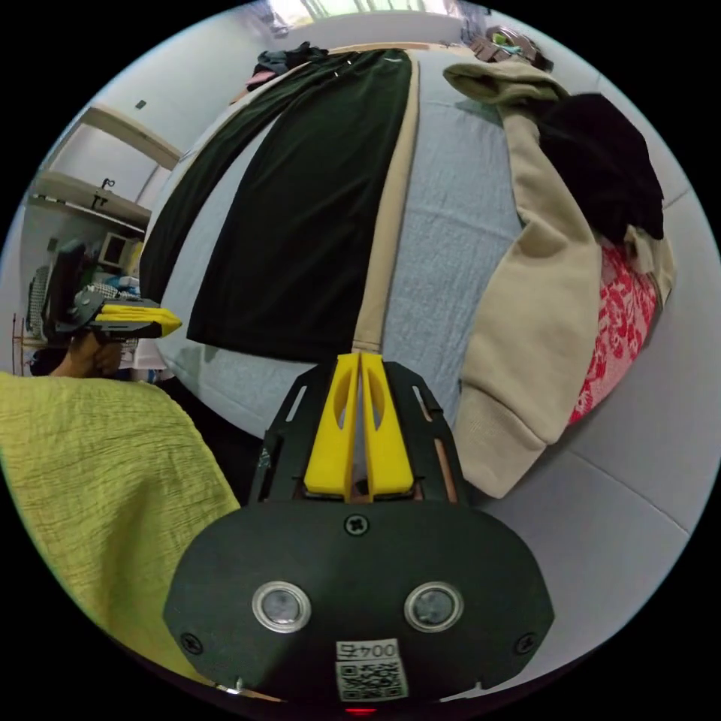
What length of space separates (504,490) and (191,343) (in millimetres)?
538

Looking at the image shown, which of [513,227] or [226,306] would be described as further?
[226,306]

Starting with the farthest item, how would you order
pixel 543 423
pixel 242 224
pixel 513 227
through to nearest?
pixel 242 224
pixel 513 227
pixel 543 423

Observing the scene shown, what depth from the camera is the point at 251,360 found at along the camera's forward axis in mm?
294

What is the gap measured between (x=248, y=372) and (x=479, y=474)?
1.097ft

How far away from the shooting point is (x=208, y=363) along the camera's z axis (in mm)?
315

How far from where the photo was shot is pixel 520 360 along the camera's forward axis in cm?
17.6

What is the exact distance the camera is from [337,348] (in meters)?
0.26

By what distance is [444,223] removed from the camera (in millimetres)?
234

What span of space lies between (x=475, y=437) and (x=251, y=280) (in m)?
0.37

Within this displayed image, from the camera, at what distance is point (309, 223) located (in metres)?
0.26

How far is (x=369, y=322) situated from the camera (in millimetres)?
245

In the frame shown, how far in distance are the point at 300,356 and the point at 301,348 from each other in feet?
0.03

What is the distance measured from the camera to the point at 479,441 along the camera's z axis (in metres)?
0.19

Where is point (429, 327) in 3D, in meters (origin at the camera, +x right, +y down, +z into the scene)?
(0.082, -0.047, 0.245)

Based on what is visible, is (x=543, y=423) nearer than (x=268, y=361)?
Yes

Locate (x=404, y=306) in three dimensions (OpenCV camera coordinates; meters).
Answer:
(0.052, -0.074, 0.250)

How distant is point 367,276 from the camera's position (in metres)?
0.25

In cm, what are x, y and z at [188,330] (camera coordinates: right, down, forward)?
(-29.2, -6.0, 28.0)

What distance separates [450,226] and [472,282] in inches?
3.39

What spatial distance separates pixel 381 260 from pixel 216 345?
290mm

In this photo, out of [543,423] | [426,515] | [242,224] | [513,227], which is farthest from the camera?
[242,224]
